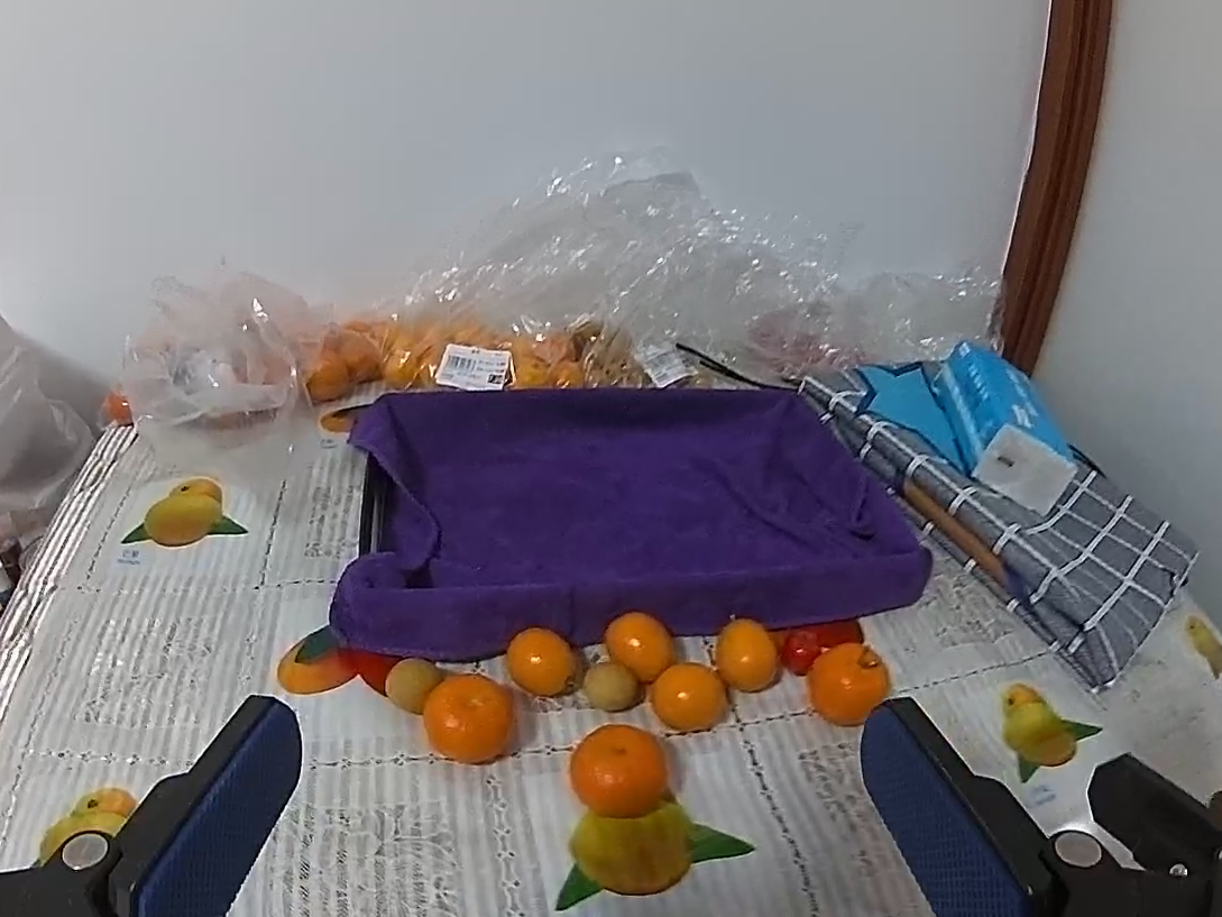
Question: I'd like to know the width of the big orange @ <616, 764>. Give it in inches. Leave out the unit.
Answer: 1.6

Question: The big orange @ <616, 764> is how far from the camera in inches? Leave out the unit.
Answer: 10.5

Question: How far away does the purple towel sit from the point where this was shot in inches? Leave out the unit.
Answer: 17.3

